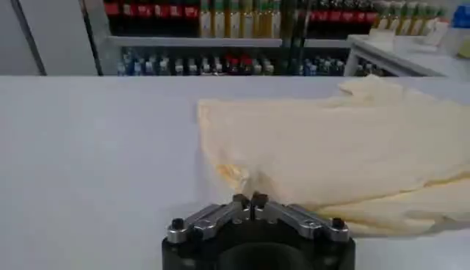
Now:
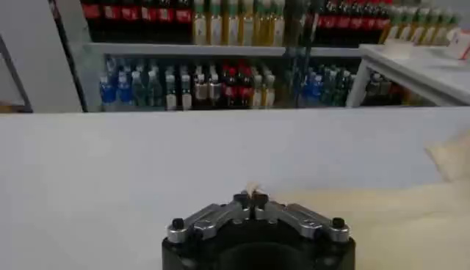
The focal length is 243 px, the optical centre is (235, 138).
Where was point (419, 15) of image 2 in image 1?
[407, 8]
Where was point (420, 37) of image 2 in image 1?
[409, 28]
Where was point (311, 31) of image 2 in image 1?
[304, 25]
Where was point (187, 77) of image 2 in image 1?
[194, 67]
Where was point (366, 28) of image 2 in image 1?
[356, 21]
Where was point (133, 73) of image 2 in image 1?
[146, 63]
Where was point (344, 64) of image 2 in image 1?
[339, 57]
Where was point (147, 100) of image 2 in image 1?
hidden
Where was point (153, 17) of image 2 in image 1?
[165, 13]
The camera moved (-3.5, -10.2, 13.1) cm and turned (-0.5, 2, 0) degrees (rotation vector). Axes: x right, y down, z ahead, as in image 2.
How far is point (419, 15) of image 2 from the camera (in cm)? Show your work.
Same point in image 1: (407, 8)
Lens distortion: small
With the camera's turn undone = (407, 8) rotated by (0.5, -2, 0) degrees = (395, 8)
Parallax in x = 395 − 419 = -24 px
Pixels from centre = 395 − 235 = 160 px
Depth = (focal length × move right − pixels from centre × move ahead) / parallax = (243 × (-3.5) − 160 × 13.1) / (-24) = (-850.5 − 2096) / (-24) = -2946.5 / (-24) = 122.8 cm
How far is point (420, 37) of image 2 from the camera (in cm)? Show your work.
Same point in image 1: (409, 28)
Lens distortion: small
With the camera's turn undone = (409, 28) rotated by (0.5, -2, 0) degrees = (397, 28)
Parallax in x = 397 − 420 = -23 px
Pixels from centre = 397 − 235 = 162 px
Depth = (focal length × move right − pixels from centre × move ahead) / parallax = (243 × (-3.5) − 162 × 13.1) / (-23) = (-850.5 − 2122.2) / (-23) = -2972.7 / (-23) = 129.2 cm
